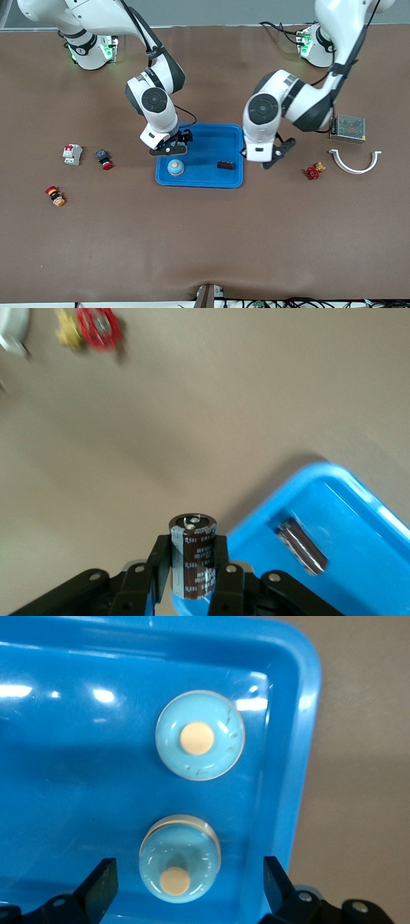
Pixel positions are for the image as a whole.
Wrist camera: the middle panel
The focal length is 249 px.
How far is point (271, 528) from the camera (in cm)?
29.6
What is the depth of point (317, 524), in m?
0.29
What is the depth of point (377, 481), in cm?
26.9
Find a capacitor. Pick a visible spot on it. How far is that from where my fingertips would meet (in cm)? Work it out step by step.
Where the fingertips would meet: pixel (191, 558), depth ≈ 16.4 cm
Capacitor: pixel (193, 555), depth ≈ 14.4 cm
Forward = object depth - fingertip depth = 14.4 - 16.4 = -2.0 cm
Right of the fingertips ≈ 0.2 cm
Down from the fingertips ≈ -1.0 cm
Total distance = √(forward² + right² + down²) = √((-2.0)² + 0.2² + (-1.0)²) = 2.2 cm
